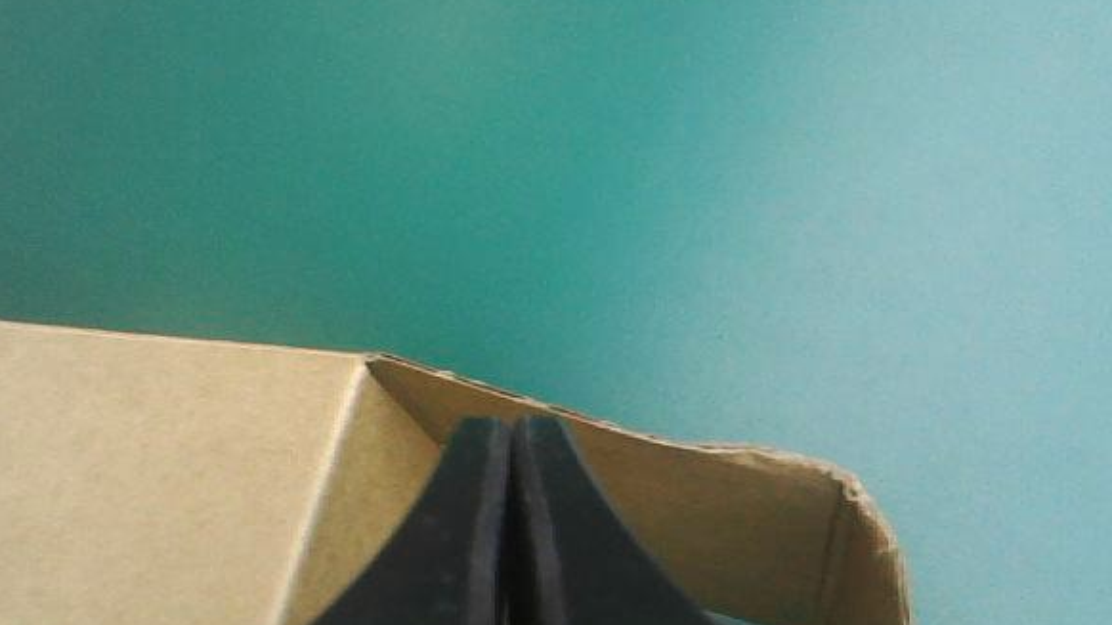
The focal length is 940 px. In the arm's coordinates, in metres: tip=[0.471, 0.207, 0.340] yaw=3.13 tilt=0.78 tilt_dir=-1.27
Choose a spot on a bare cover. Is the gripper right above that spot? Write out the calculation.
Bare cover: at (465, 52)
Going straight down, the gripper lands at: (690, 564)
Offset right in the picture ~ -0.090 m
Offset up in the picture ~ 0.224 m
Picture right, in the arm's axes = (cos(yaw), sin(yaw)) = (cos(3.13), sin(3.13)) = (-1.000, 0.012)
Picture up, in the arm's axes = (-sin(yaw), cos(yaw)) = (-0.012, -1.000)
Move = offset right * picture right + offset up * picture up = -0.090 * (-1.000, 0.012) + 0.224 * (-0.012, -1.000) = (0.087, -0.225) m
New position = tip + move = (0.471, 0.207) + (0.087, -0.225) = (0.558, -0.018) m
Length of the move = sqrt(0.087**2 + (-0.225)**2) = 0.241 m
Lined up (within 0.02 m)? 0.241 >= 0.02, so no
